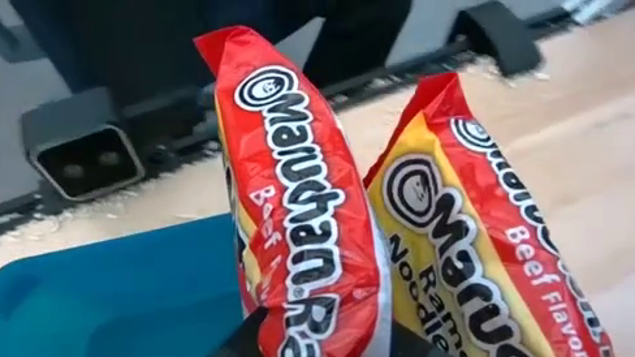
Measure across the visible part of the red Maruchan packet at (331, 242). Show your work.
Physical size ≈ 3.0 cm
Edges: (241, 257), (381, 235)
Size in pixels = √((381 − 241)² + (257 − 235)²) = 142 px
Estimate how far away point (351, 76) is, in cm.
26.5
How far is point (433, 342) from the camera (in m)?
0.109
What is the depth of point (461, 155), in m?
0.108
